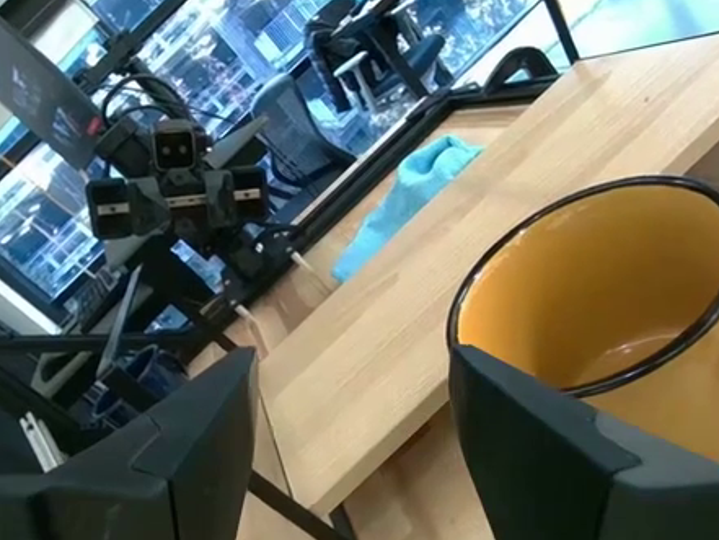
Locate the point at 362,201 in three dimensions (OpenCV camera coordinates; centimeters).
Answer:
(0.3, -9.7, 75.8)

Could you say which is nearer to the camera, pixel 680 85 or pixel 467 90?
pixel 680 85

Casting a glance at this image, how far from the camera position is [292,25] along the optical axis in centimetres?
349.5

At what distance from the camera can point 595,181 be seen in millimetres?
337

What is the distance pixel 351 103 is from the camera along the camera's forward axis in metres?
3.541

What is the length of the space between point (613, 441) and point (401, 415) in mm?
231

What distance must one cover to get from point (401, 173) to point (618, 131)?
24.2cm

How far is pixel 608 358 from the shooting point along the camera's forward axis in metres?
0.272

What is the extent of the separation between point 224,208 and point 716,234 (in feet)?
1.529

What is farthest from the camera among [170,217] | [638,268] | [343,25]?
[343,25]

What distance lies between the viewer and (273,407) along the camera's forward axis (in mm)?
390

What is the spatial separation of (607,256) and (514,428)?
19.4 centimetres

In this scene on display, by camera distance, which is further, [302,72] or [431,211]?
[302,72]

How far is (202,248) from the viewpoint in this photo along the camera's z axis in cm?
73.0

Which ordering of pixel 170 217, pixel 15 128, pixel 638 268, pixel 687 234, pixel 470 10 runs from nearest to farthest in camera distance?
1. pixel 687 234
2. pixel 638 268
3. pixel 170 217
4. pixel 15 128
5. pixel 470 10

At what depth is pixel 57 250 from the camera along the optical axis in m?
3.380

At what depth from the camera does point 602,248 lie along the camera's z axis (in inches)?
9.82

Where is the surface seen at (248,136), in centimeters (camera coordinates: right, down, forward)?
(-24.3, -29.0, 113.4)

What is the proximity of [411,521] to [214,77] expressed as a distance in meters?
3.568

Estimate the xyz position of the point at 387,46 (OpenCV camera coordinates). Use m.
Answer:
(0.137, -1.157, 2.770)

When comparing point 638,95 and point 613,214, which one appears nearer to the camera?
point 613,214

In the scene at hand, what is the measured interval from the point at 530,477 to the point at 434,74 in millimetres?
3888

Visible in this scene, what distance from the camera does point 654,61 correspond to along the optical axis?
15.75 inches
